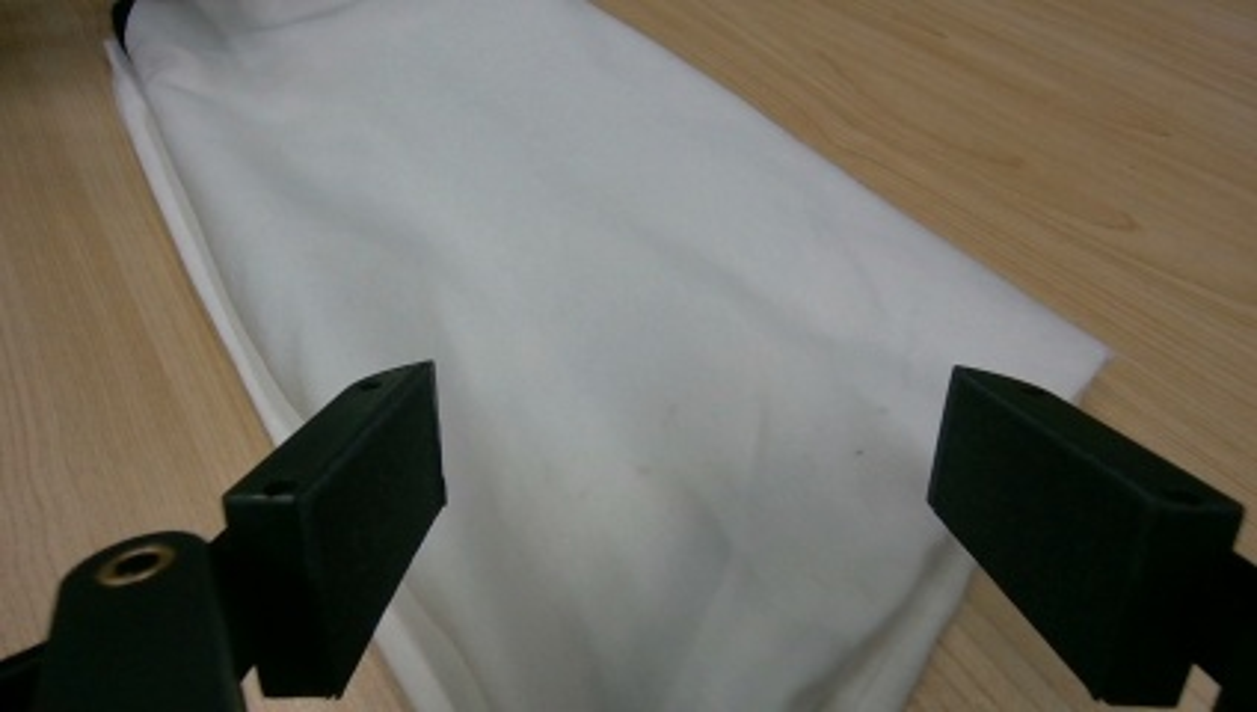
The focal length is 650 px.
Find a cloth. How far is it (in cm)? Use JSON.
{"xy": [594, 268], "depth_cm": 19.4}
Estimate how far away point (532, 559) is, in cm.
14.1
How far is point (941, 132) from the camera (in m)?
0.245
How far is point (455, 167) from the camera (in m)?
0.218
